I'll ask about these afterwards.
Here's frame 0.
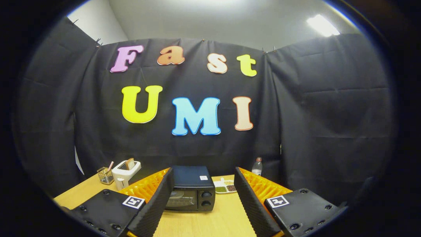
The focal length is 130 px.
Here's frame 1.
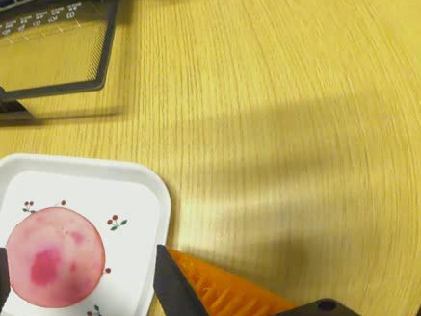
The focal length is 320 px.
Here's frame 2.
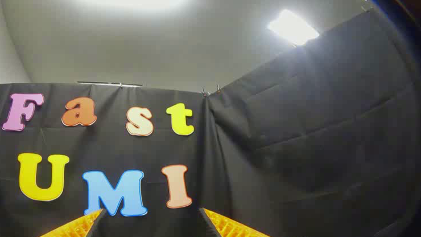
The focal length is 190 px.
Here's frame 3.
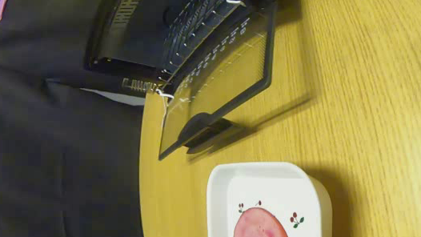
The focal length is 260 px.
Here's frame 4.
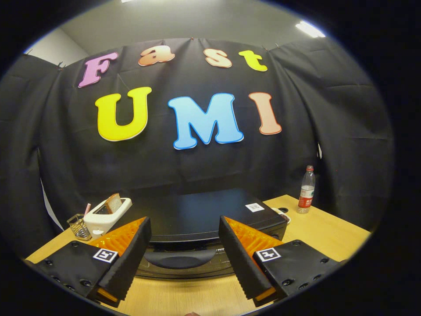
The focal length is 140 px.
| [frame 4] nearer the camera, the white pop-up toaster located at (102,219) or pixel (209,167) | the white pop-up toaster located at (102,219) |
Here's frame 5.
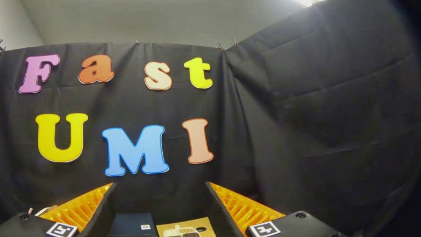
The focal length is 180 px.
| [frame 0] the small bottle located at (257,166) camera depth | 26.5 inches |
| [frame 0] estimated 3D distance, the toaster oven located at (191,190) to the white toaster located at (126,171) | 14.1 inches |
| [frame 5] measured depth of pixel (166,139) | 39.7 inches |
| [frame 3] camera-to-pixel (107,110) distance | 43.5 inches |
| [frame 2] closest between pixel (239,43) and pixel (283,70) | pixel (283,70) |
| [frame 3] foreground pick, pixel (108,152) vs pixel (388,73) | pixel (388,73) |
